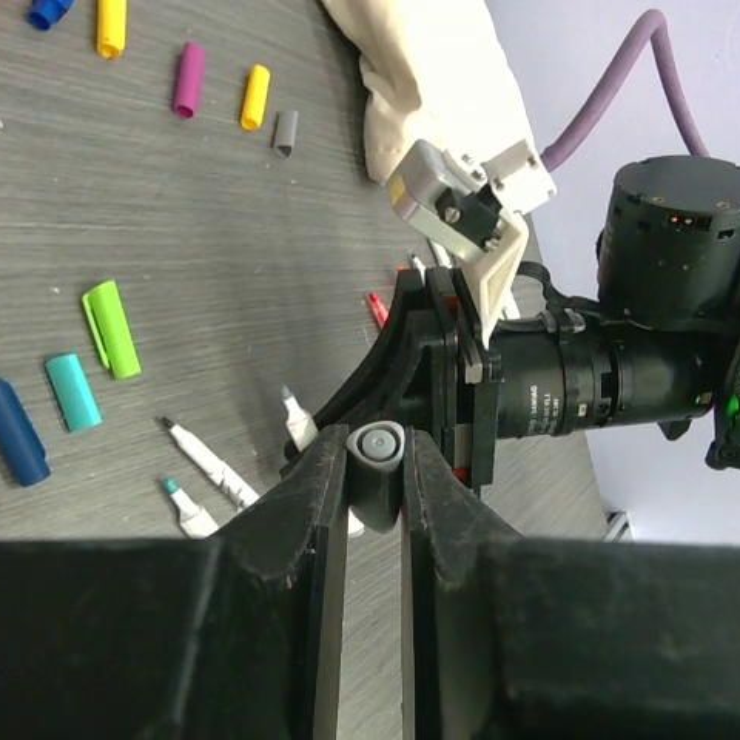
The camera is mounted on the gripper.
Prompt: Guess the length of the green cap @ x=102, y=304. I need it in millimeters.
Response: I'd guess 40 millimeters.

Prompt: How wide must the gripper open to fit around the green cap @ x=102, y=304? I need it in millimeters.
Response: About 15 millimeters across.

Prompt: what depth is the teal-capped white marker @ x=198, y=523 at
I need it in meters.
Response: Depth: 0.272 meters.

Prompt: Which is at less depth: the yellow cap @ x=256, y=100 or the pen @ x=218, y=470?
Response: That's the pen.

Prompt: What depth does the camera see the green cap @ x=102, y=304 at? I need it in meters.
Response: The camera is 0.254 meters from the green cap @ x=102, y=304.

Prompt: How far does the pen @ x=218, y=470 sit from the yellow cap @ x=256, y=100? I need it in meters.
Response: I get 0.220 meters.

